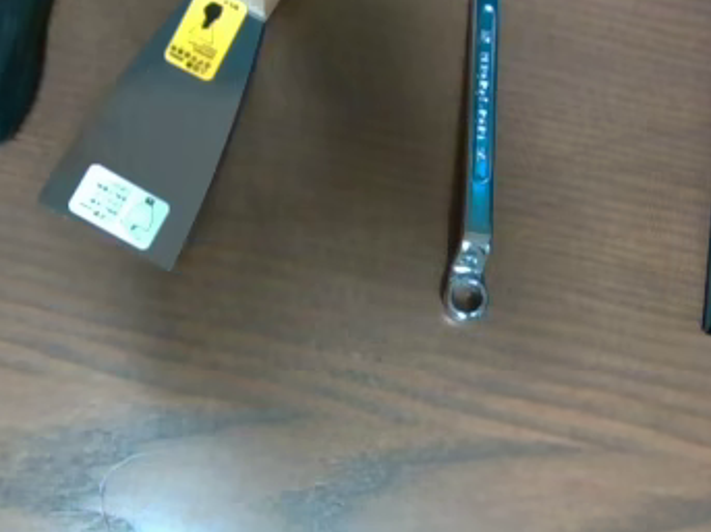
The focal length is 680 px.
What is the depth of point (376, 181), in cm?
24.3
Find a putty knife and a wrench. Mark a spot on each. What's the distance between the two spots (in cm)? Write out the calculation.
Putty knife: at (133, 176), depth ~ 22.7 cm
Wrench: at (465, 290), depth ~ 24.3 cm
Offset across the image ~ 12.1 cm
Depth offset = 24.3 - 22.7 = 1.6 cm
Total distance = sqrt(offset across the image**2 + depth offset**2) = sqrt(12.1**2 + 1.6**2) = 12.2 cm
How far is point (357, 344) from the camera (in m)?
0.24
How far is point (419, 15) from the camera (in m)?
0.25
